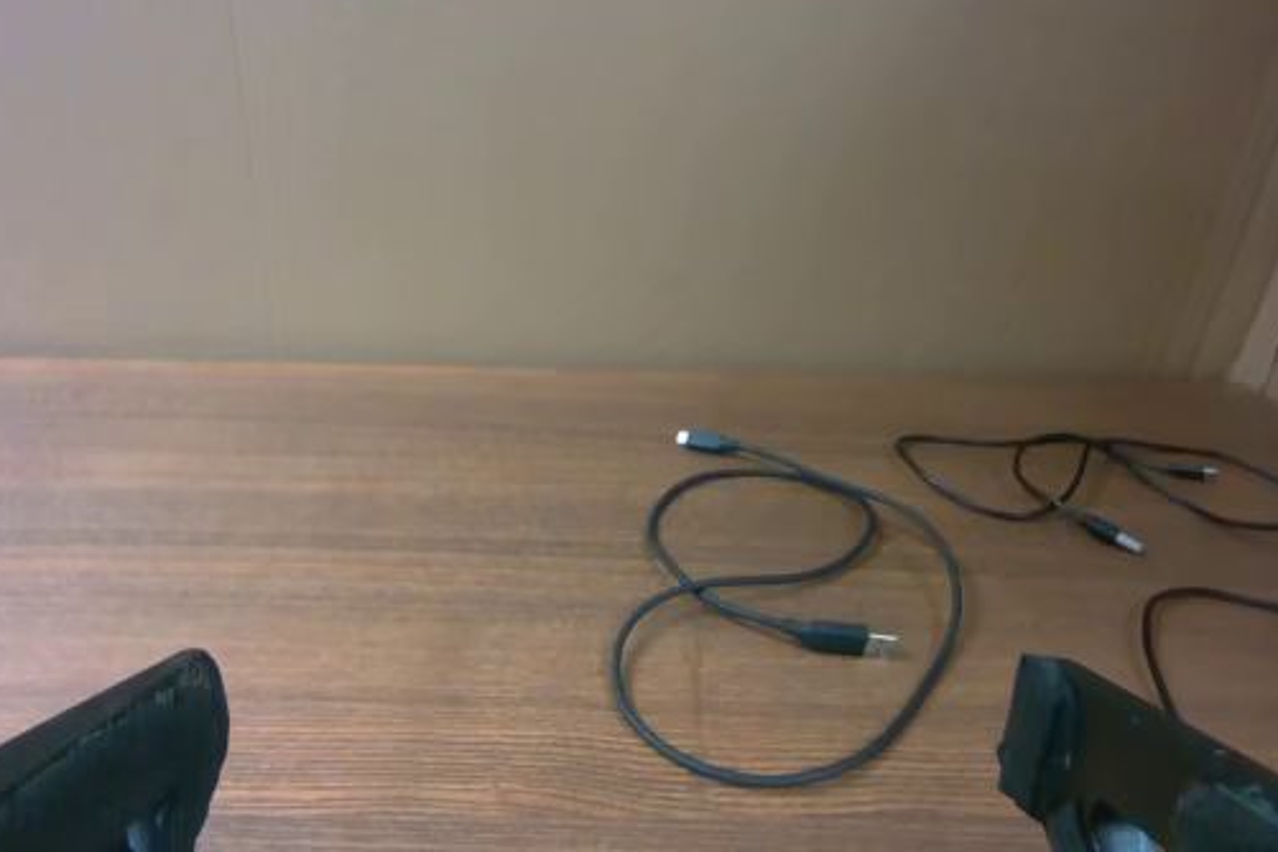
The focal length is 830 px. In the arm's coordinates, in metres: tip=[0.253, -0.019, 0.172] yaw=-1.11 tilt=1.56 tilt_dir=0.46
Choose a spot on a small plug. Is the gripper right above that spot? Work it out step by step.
Small plug: at (707, 442)
Going straight down, the gripper lands: below the image
Error right in the image ≈ 0.056 m
Error up in the image ≈ 0.393 m
Image right, in the arm's axes = (cos(yaw), sin(yaw)) = (cos(-1.11), sin(-1.11)) = (0.445, -0.896)
Image up, in the arm's axes = (-sin(yaw), cos(yaw)) = (0.896, 0.445)
Move = error right × image right + error up × image up = 0.056 × (0.445, -0.896) + 0.393 × (0.896, 0.445) = (0.377, 0.125) m
Target = tip + move = (0.253, -0.019) + (0.377, 0.125) = (0.630, 0.106) m
Length of the move = √(0.377² + 0.125²) = 0.397 m
Lined up (within 0.02 m)? 0.397 ≥ 0.02, so no
